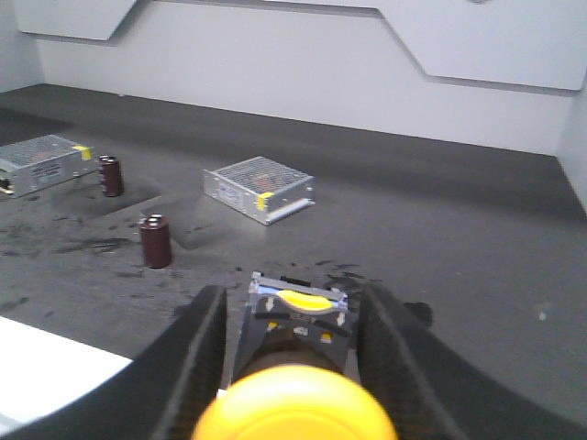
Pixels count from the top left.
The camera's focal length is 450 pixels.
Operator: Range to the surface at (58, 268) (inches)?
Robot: About 19.0in from the camera.
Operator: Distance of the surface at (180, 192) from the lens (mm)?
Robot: Roughly 658mm from the viewpoint.
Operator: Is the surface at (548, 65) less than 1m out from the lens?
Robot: Yes.
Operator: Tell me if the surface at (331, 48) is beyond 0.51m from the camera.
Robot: Yes.
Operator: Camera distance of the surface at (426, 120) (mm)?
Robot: Roughly 929mm from the viewpoint.
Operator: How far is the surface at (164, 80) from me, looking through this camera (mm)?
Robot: 1086mm.
